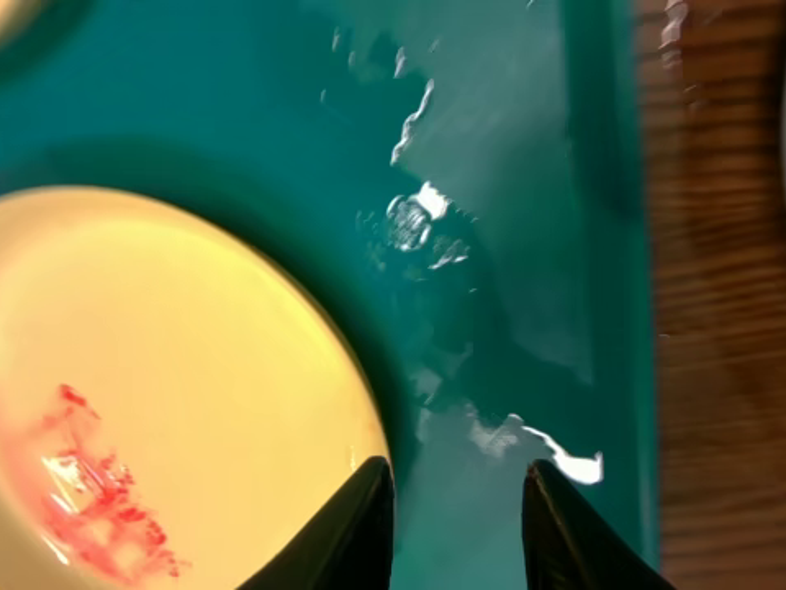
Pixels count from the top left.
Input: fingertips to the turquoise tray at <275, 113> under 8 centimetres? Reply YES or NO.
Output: NO
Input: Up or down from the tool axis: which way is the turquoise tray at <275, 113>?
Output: up
